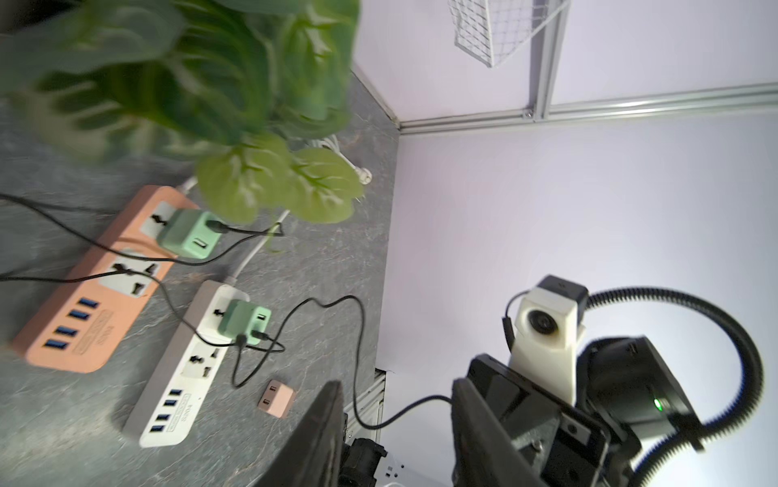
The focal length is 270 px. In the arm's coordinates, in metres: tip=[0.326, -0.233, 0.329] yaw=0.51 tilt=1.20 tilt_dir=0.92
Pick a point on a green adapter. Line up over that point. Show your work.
Green adapter: pixel (187, 237)
Going straight down, the gripper lands at: (34, 295)
Error right in the picture: about 0.069 m
Error up in the picture: about 0.039 m
Picture right, in the arm's axes = (cos(yaw), sin(yaw)) = (cos(0.51), sin(0.51)) = (0.873, 0.488)
Picture up, in the arm's axes = (-sin(yaw), cos(yaw)) = (-0.488, 0.873)
Move = error right * picture right + error up * picture up = 0.069 * (0.873, 0.488) + 0.039 * (-0.488, 0.873) = (0.041, 0.068) m
Goal = tip + move = (0.326, -0.233) + (0.041, 0.068) = (0.367, -0.165) m
Length of the move = sqrt(0.041^2 + 0.068^2) = 0.079 m
Lined up before the move (within 0.02 m)? 0.079 >= 0.02, so no
